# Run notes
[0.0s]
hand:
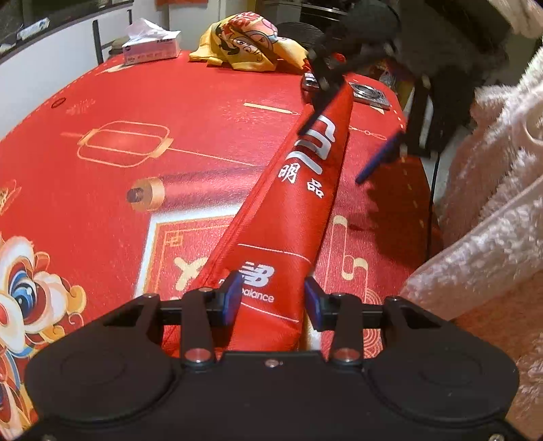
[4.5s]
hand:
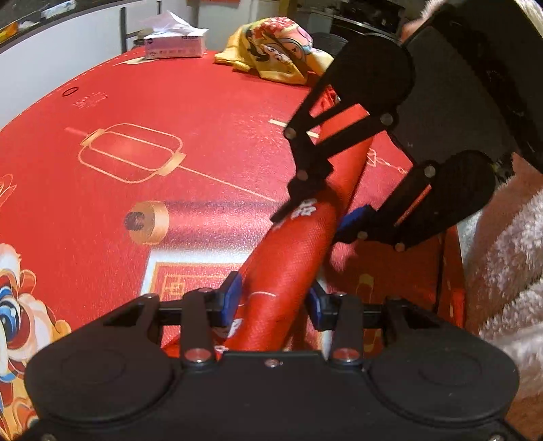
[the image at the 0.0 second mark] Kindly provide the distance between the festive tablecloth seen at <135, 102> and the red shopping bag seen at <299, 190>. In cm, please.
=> About 32.4 cm
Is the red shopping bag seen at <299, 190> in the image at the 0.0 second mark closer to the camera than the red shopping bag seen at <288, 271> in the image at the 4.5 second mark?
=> No
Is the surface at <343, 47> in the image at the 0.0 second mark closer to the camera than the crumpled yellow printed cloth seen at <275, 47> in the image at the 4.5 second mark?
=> Yes
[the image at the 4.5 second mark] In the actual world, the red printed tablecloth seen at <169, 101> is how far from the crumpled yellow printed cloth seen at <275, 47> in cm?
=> About 21.3 cm
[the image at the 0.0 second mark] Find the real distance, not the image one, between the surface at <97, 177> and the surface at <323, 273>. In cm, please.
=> About 25.0 cm
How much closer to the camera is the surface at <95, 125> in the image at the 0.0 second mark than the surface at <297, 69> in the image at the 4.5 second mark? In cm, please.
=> 9.6 cm
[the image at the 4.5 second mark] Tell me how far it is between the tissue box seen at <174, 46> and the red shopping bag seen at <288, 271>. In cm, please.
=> About 55.0 cm
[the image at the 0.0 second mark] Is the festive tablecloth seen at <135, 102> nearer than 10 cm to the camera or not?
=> No
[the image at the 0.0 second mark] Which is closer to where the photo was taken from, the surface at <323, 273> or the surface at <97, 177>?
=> The surface at <323, 273>
